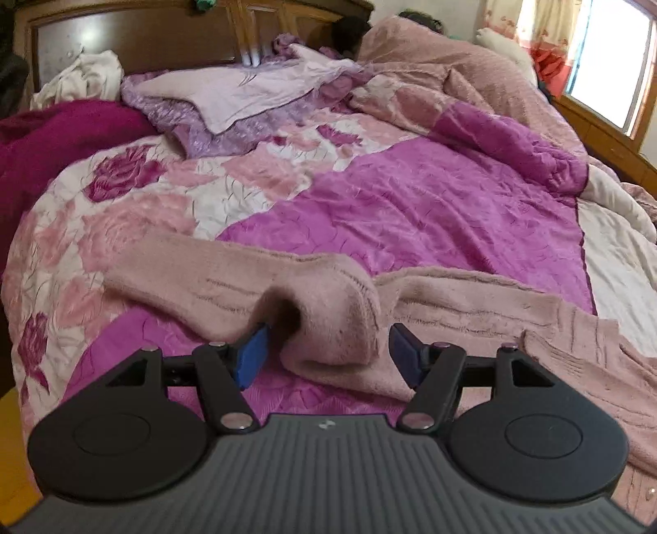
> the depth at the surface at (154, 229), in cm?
25.3 centimeters
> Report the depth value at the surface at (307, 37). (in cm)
110.3 centimeters
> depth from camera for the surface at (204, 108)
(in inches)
15.5 inches
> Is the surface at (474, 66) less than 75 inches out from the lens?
Yes
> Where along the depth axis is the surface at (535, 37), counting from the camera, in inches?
58.0 inches
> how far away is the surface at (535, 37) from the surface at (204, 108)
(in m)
2.528 meters
